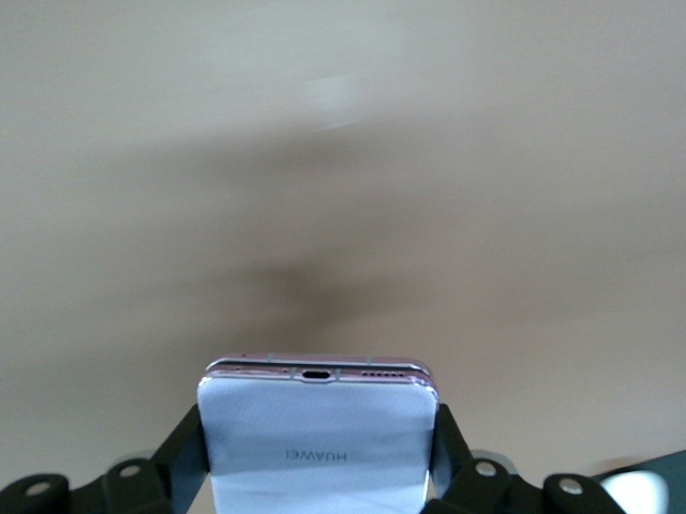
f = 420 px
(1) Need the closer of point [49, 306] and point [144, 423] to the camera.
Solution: point [49, 306]
